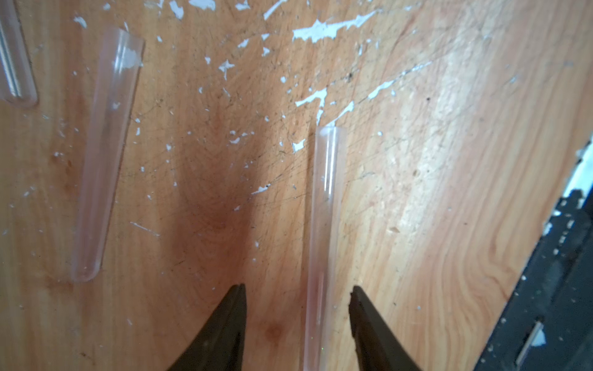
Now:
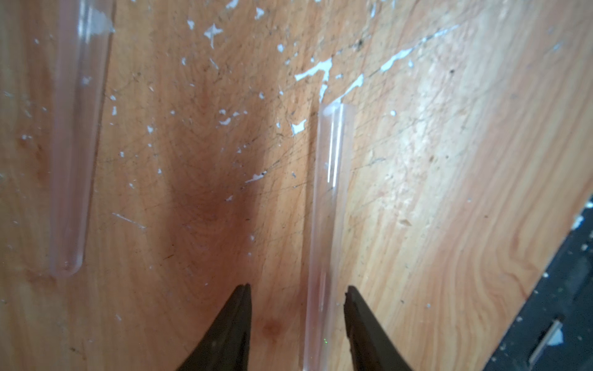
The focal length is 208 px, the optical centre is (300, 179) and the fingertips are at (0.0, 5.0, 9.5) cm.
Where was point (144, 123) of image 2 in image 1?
[163, 142]
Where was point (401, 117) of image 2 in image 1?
[386, 137]
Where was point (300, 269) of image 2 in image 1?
[300, 273]
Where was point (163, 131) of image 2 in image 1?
[180, 149]
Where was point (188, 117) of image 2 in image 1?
[203, 137]
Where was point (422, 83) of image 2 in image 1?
[404, 108]
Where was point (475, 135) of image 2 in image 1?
[451, 152]
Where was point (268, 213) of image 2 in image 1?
[271, 222]
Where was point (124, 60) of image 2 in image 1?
[150, 88]
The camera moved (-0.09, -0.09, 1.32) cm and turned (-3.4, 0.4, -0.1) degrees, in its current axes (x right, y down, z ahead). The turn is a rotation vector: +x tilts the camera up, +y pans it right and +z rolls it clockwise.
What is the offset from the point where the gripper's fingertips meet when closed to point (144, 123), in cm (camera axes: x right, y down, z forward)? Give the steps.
In image 1: (163, 142)
Lens distortion: small
Corrected for the turn = (163, 142) rotated by (3.4, -0.4, 0.1) degrees = (159, 129)
Disparity in x = 159 − 144 = 15 px
Pixels from centre = 159 − 300 = -141 px
Depth = (focal length × move right − pixels from centre × move ahead) ÷ disparity = (208 × (-0.09) − (-141) × 1.32) ÷ 15 = (-18.72 − (-186.12)) ÷ 15 = 167.4 ÷ 15 = 11.2 cm
Right of the camera ≈ -8.5 cm
Down from the camera ≈ -2.8 cm
From the fingertips = (right, down, depth) − fingertips = (-8.5, -2.8, 11.2) − (0.0, 5.0, 9.5) = (-8.5, -7.8, 1.7) cm
Between the fingers? no
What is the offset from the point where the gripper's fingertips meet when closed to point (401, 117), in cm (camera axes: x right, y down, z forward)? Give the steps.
In image 1: (386, 137)
Lens distortion: small
Corrected for the turn = (386, 137) rotated by (3.4, -0.4, 0.1) degrees = (386, 124)
Disparity in x = 386 − 401 = -15 px
Pixels from centre = 386 − 300 = 86 px
Depth = (focal length × move right − pixels from centre × move ahead) ÷ disparity = (208 × (-0.09) − 86 × 1.32) ÷ (-15) = (-18.72 − 113.52) ÷ (-15) = -132.24 ÷ (-15) = 8.8 cm
Right of the camera = (x − centre x) × depth ÷ focal length = (401 − 300) × 8.8 ÷ 208 = 4.3 cm
Down from the camera = (y − centre y) × depth ÷ focal length = (117 − 179) × 8.8 ÷ 208 = -2.6 cm
From the fingertips = (right, down, depth) − fingertips = (4.3, -2.6, 8.8) − (0.0, 5.0, 9.5) = (4.3, -7.6, -0.7) cm
Between the fingers? no
